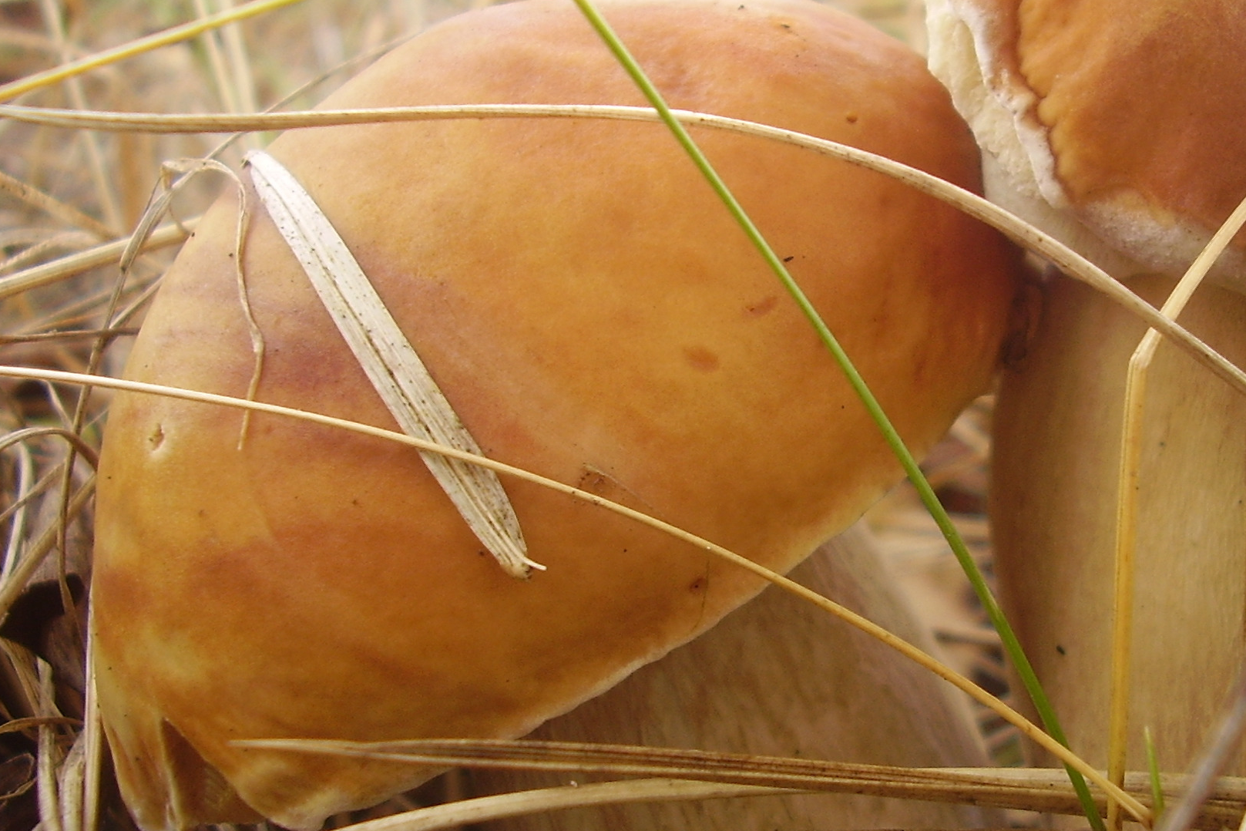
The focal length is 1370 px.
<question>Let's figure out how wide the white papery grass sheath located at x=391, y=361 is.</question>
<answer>4 mm.</answer>
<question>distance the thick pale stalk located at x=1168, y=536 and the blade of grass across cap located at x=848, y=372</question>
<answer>41 mm.</answer>
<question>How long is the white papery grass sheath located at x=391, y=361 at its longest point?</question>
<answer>41 mm.</answer>
